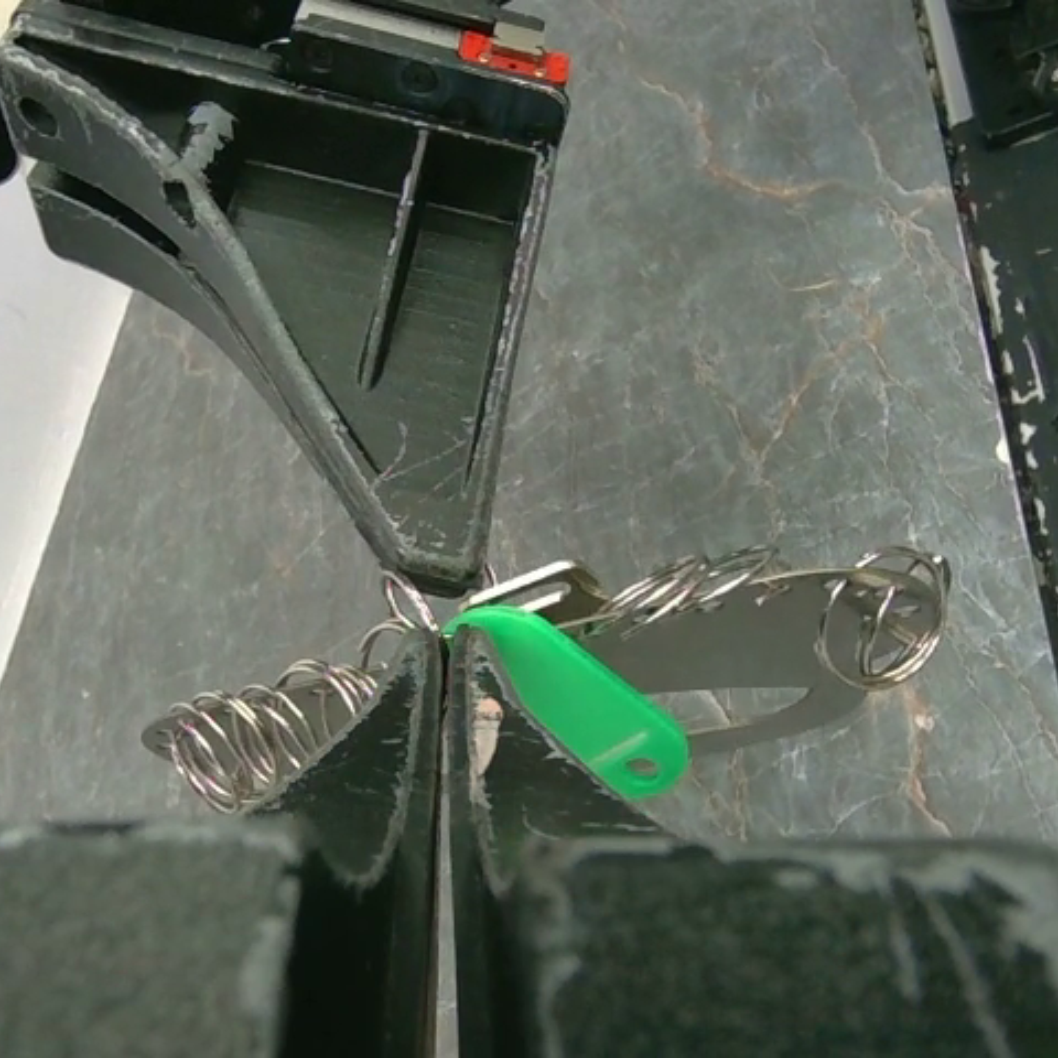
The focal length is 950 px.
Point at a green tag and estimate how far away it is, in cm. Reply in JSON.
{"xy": [585, 704], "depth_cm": 15.0}
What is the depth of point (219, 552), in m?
0.639
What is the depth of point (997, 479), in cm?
35.6
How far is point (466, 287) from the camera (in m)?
0.171
